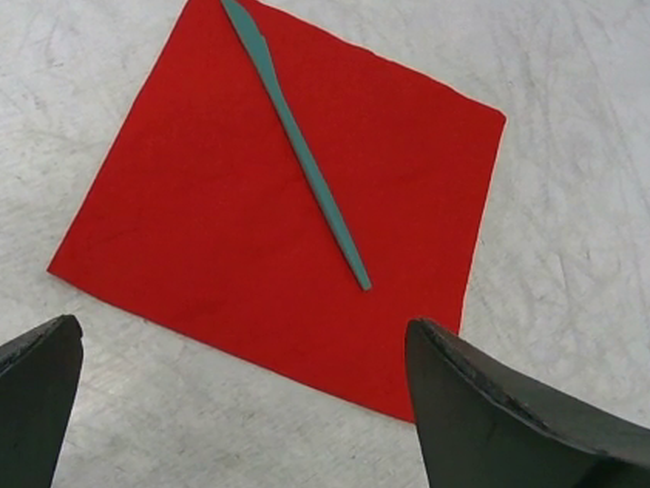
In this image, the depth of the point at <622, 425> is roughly 8.8 cm.
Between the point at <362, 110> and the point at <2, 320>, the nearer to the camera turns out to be the point at <2, 320>.
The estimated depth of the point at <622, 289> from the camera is 38.1 cm.
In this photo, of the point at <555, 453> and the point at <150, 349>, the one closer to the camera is the point at <555, 453>.
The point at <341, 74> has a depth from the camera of 35.8 cm.
